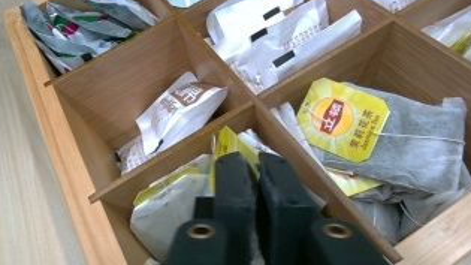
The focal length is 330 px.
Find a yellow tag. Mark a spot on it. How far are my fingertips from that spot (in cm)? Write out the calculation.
Where the fingertips would meet: pixel (246, 175), depth ≈ 11.2 cm
Yellow tag: pixel (343, 114), depth ≈ 12.9 cm
Forward = object depth - fingertip depth = 12.9 - 11.2 = 1.7 cm
Right of the fingertips ≈ 4.0 cm
Down from the fingertips ≈ -2.3 cm
Distance = √(forward² + right² + down²) = √(1.7² + 4.0² + (-2.3)²) = 4.9 cm
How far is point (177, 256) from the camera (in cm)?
6.3
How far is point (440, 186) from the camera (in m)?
0.116
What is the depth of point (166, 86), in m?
0.186
